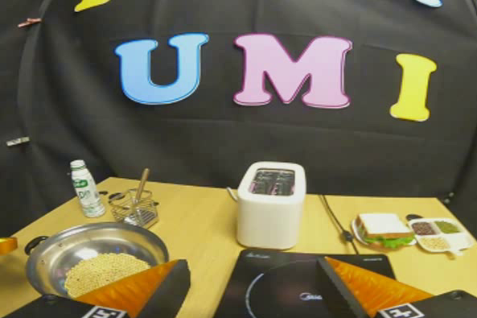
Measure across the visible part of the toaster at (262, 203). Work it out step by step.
Real size: about 11.2 cm
Opposite edges: (238, 202), (303, 207)
Size in the image = sqrt((303 - 238)^2 + (207 - 202)^2) = 65 px
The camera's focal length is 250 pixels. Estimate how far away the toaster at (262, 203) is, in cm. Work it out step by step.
Depth = focal length * real size / size in the image = 250 * 11.2 / 65 = 43.1 cm
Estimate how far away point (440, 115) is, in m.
0.63
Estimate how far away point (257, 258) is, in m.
0.40
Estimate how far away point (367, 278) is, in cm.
10.7
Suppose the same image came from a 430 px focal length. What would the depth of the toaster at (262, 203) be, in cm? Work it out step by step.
Depth = focal length * real size / size in the image = 430 * 11.2 / 65 = 74.1 cm
